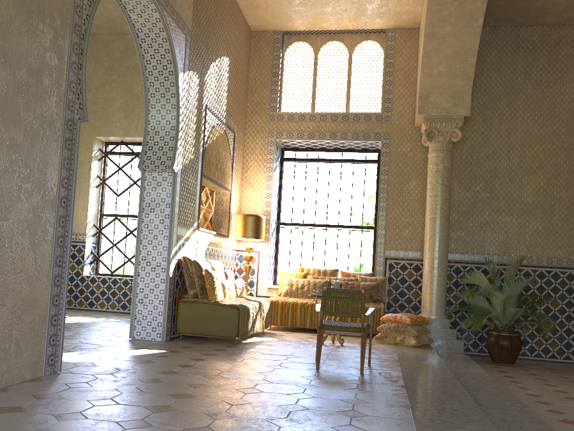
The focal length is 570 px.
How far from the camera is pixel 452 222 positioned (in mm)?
14423

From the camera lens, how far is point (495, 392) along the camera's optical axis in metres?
8.24

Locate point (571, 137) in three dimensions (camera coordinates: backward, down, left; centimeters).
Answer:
(-1420, -191, -698)

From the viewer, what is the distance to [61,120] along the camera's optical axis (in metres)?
6.71

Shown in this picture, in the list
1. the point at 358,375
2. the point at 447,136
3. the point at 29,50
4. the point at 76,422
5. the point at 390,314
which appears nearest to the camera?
the point at 76,422

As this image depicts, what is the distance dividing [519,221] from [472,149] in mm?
2142

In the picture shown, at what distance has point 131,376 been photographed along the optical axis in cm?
681

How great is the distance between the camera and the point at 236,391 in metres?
6.34

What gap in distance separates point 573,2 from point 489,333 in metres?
7.97

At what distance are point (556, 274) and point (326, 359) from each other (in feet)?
24.7

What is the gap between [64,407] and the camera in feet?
16.9

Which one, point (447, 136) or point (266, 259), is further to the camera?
point (266, 259)

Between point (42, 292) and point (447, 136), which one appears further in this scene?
point (447, 136)

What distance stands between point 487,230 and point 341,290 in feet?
24.1

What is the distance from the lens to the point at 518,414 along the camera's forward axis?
691cm

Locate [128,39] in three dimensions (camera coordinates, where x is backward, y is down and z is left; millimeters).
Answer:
(-16447, -5052, 4550)

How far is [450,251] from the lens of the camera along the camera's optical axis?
14.3 m

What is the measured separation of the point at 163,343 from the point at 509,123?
10.1m

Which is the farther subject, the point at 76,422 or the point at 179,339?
the point at 179,339

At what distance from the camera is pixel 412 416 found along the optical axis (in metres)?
5.68

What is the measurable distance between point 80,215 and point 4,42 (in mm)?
10994

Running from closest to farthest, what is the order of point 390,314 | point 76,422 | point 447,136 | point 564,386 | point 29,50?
point 76,422 → point 29,50 → point 564,386 → point 390,314 → point 447,136

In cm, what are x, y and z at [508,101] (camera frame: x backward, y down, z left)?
(-1455, -285, -557)
